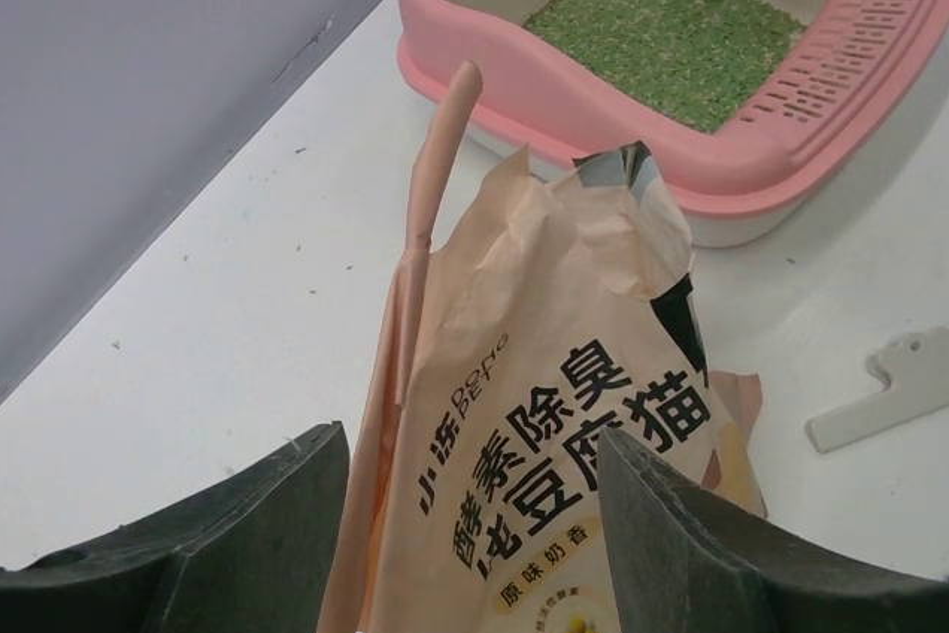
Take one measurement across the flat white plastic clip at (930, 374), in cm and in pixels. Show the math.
Actual size: about 4.7 cm
Endpoints: (915, 332), (943, 407)
Size in the image = sqrt((943 - 915)^2 + (407 - 332)^2) = 80 px
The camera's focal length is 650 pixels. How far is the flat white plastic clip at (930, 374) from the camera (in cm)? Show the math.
Distance from the camera = focal length * actual size / size in the image = 650 * 4.7 / 80 = 38.2 cm
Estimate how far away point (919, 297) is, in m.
0.410
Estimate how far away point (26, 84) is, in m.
0.537
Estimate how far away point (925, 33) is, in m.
0.395
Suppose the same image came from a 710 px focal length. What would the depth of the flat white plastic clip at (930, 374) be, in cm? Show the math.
Distance from the camera = focal length * actual size / size in the image = 710 * 4.7 / 80 = 41.7 cm
